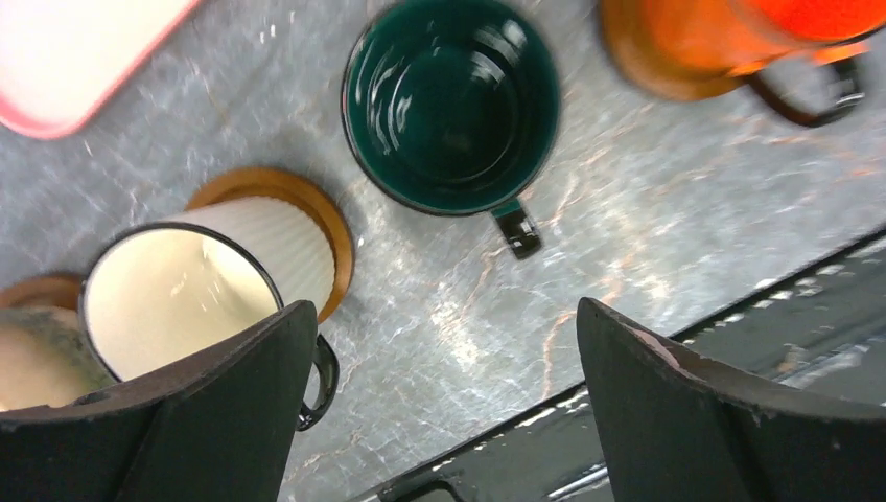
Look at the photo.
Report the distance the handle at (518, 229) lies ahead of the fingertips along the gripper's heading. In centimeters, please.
11cm.
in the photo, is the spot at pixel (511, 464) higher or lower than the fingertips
Lower.
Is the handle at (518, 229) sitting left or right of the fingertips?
Right.
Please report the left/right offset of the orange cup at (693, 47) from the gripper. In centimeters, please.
Right: 12cm.
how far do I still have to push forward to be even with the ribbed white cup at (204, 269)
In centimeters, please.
8cm.
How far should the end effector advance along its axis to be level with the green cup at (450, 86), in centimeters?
15cm.
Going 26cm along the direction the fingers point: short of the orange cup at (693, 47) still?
No.
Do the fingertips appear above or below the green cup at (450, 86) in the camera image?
Below.
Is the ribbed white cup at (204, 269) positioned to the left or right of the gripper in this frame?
Left.
